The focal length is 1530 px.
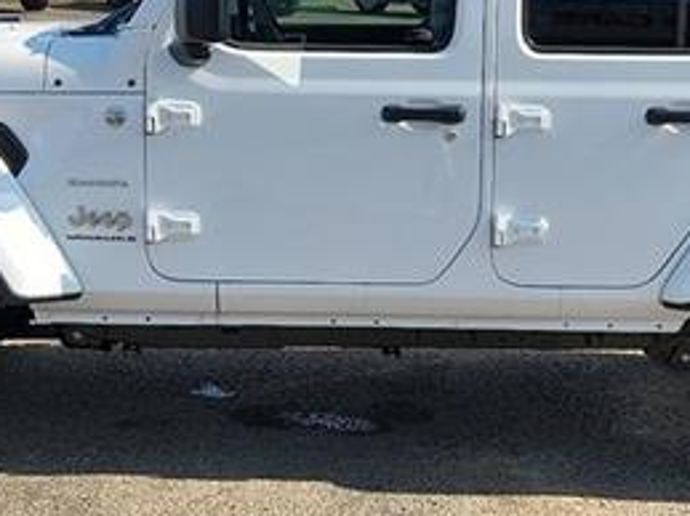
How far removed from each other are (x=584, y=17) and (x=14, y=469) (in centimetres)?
229

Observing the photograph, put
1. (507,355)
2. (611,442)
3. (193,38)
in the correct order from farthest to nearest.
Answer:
1. (507,355)
2. (611,442)
3. (193,38)

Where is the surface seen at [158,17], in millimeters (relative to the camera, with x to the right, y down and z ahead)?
(-567, -733, 4630)

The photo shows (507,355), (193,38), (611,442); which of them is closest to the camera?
(193,38)

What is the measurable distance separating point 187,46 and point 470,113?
2.87ft

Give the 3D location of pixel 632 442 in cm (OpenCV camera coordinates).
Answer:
(99, 63, 527)

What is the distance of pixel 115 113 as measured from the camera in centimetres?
464

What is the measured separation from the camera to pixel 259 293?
15.4 ft

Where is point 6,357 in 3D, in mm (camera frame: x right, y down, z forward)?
(-1360, 400, 6175)

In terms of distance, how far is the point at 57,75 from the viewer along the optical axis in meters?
4.67

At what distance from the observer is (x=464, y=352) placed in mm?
6381

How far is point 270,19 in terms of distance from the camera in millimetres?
4661

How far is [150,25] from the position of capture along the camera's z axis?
4635 mm

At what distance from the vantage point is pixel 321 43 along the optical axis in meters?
4.64

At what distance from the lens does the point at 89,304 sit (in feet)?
15.6

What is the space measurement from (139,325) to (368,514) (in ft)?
3.03

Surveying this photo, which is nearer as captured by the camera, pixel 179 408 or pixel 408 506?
pixel 408 506

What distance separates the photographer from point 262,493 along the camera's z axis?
4718mm

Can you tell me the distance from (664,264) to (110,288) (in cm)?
169

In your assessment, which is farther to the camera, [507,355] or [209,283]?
[507,355]

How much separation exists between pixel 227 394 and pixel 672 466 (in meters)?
1.66

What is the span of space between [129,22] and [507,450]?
74.2 inches
